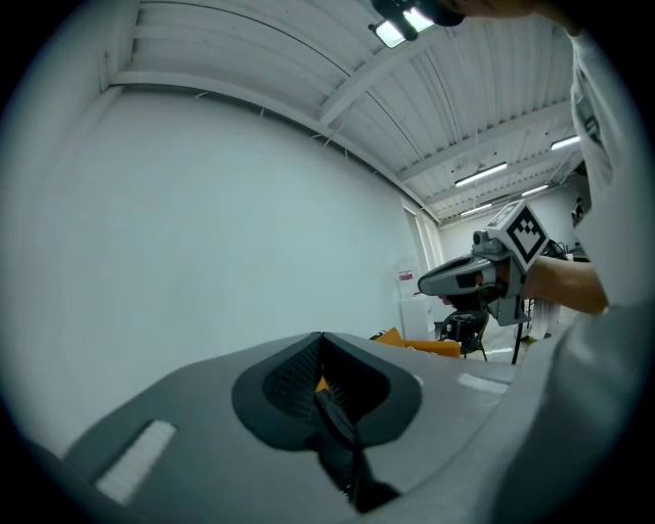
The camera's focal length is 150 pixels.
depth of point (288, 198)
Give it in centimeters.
107.9 centimeters.

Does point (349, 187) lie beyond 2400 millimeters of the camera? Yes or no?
No.

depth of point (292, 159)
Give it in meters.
1.203 meters.

